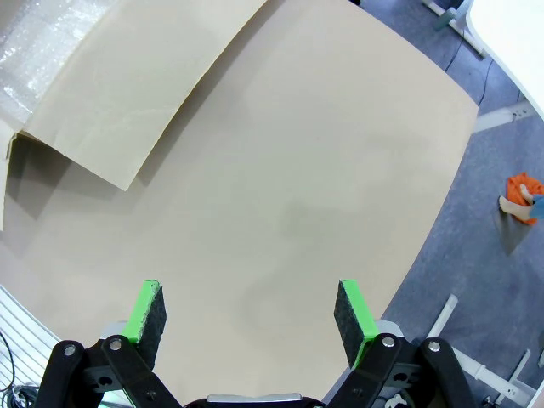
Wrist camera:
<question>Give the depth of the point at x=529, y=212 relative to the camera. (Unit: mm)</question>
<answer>Close to 1211 mm.</answer>
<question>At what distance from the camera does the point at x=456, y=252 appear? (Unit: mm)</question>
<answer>1315 mm from the camera.</answer>
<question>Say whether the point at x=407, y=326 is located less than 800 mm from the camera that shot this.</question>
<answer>no</answer>
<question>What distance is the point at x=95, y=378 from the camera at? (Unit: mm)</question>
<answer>Close to 77 mm.</answer>
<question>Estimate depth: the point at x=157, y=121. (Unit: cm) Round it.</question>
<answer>29 cm, roughly.</answer>
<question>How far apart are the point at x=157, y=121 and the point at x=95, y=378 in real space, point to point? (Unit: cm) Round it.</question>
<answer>Around 27 cm.</answer>
